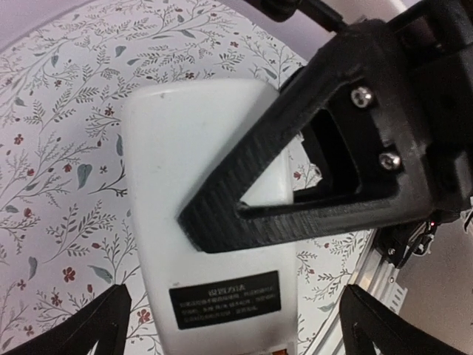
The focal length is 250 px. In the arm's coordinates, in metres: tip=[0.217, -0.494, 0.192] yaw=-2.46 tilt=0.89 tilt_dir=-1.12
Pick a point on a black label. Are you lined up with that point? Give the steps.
Black label: pixel (225, 299)
Where the gripper would land if it went straight down: (235, 304)
Error right in the picture ≈ -0.007 m
Error up in the picture ≈ 0.003 m
Picture right, in the arm's axes = (cos(yaw), sin(yaw)) = (cos(-2.46), sin(-2.46)) = (-0.777, -0.630)
Picture up, in the arm's axes = (-sin(yaw), cos(yaw)) = (0.630, -0.777)
Move = error right * picture right + error up * picture up = -0.007 * (-0.777, -0.630) + 0.003 * (0.630, -0.777) = (0.007, 0.002) m
Target = tip + move = (0.217, -0.494) + (0.007, 0.002) = (0.224, -0.492) m
Length of the move = sqrt(0.007^2 + 0.002^2) = 0.007 m
Lined up (within 0.02 m)? 0.007 < 0.02, so yes
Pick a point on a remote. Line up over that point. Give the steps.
Remote: pixel (184, 148)
Where the gripper would land if it went straight down: (235, 304)
Error right in the picture ≈ -0.025 m
Error up in the picture ≈ 0.046 m
Picture right, in the arm's axes = (cos(yaw), sin(yaw)) = (cos(-2.46), sin(-2.46)) = (-0.777, -0.630)
Picture up, in the arm's axes = (-sin(yaw), cos(yaw)) = (0.630, -0.777)
Move = error right * picture right + error up * picture up = -0.025 * (-0.777, -0.630) + 0.046 * (0.630, -0.777) = (0.048, -0.020) m
Target = tip + move = (0.217, -0.494) + (0.048, -0.020) = (0.265, -0.514) m
Length of the move = sqrt(0.048^2 + (-0.020)^2) = 0.052 m
Already lined up (within 0.02 m)? 0.052 >= 0.02, so no
